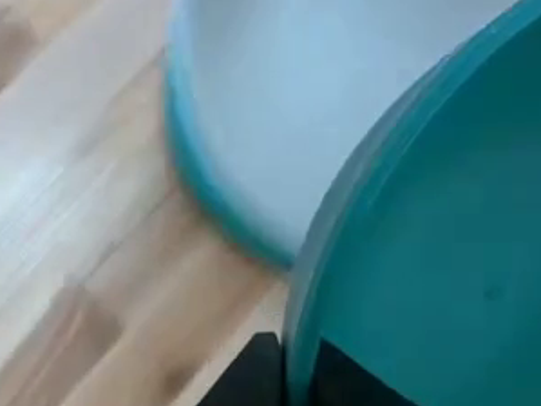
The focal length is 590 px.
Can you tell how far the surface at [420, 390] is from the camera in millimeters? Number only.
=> 130
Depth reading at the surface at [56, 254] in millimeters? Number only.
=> 295
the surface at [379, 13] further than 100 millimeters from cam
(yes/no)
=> yes
